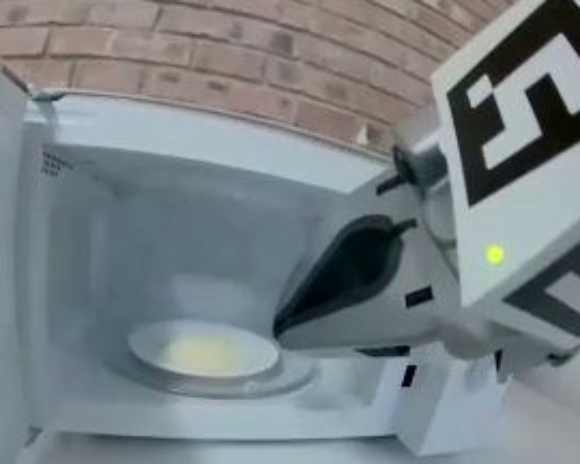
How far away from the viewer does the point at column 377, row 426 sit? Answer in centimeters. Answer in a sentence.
Relative to the camera, the point at column 377, row 426 sits at a depth of 25.4 centimeters.
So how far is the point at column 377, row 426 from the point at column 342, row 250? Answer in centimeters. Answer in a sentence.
From the point at column 377, row 426 to the point at column 342, row 250 it is 19.1 centimeters.
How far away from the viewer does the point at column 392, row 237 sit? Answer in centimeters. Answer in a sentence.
The range from the camera to the point at column 392, row 237 is 15.2 centimeters.
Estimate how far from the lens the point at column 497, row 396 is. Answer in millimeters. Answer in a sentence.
The point at column 497, row 396 is at a depth of 250 millimeters.
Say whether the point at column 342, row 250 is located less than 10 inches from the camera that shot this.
yes
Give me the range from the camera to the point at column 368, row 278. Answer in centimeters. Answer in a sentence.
Along the camera's viewing axis, the point at column 368, row 278 is 18.4 centimeters out.
